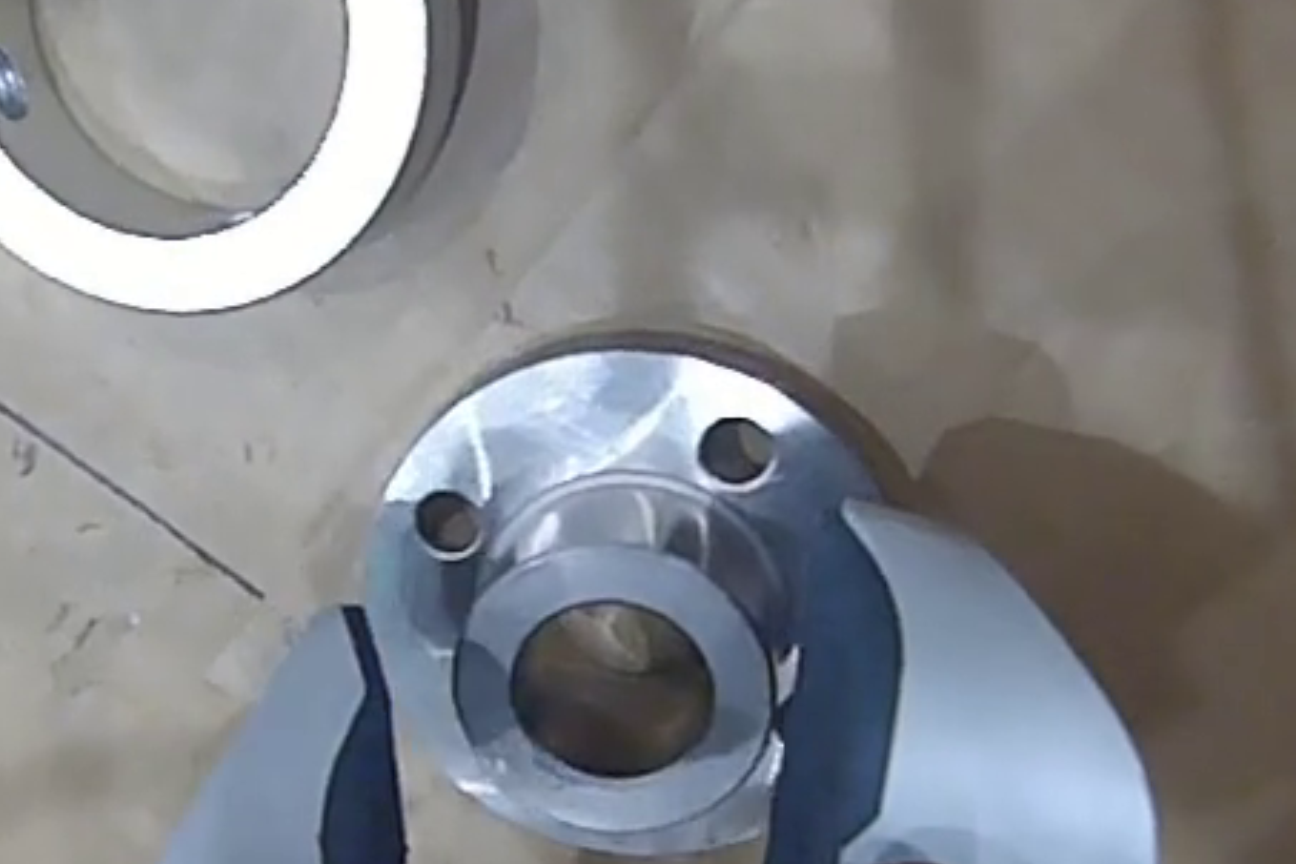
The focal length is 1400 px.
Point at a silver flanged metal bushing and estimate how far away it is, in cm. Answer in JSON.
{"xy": [587, 556], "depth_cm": 12.9}
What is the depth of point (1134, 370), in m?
0.14
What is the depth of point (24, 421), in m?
0.15
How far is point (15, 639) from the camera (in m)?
0.16
